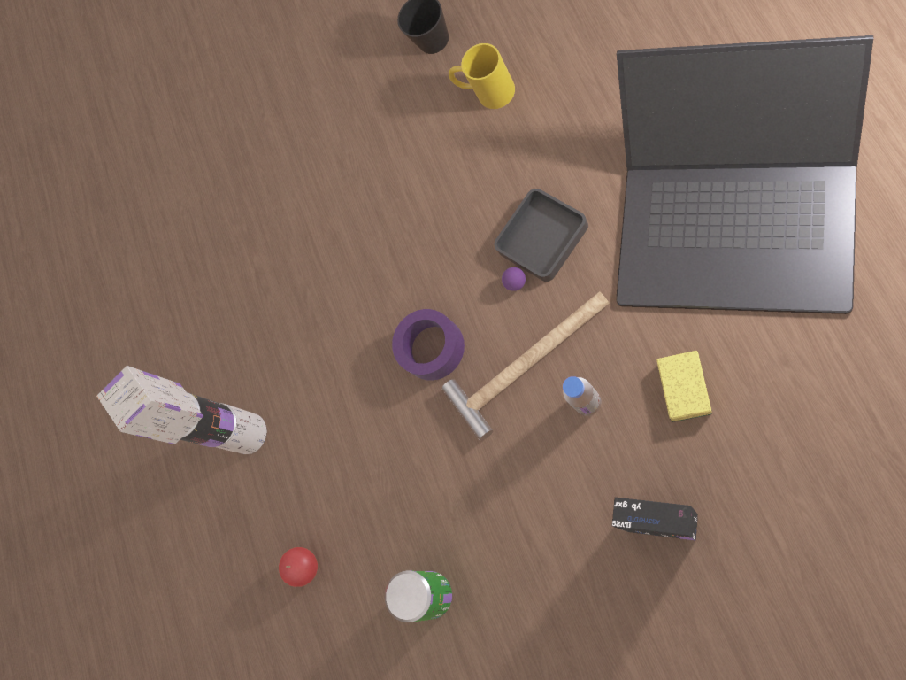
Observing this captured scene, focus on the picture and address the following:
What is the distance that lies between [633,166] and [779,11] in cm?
35.6

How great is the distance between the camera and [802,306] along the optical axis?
4.440 ft

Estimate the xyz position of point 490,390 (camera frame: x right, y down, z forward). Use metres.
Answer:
(0.061, 0.081, 1.460)

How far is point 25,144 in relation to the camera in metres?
1.953

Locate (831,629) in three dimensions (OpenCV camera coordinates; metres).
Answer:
(0.526, 0.403, 1.246)

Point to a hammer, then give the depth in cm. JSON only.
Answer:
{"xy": [518, 368], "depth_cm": 145.5}

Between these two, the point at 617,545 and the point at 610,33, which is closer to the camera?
the point at 617,545

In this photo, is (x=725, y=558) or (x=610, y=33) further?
(x=610, y=33)

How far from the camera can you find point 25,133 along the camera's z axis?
6.436 feet

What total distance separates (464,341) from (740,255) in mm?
468

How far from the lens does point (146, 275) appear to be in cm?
176.4

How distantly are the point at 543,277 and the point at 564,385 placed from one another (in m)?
0.236

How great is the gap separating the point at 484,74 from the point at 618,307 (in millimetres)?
502

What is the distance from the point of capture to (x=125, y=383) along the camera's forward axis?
1287 mm

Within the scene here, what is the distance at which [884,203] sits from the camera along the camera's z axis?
1.365 meters

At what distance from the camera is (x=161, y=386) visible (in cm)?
134.0

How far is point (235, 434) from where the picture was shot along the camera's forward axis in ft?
4.923
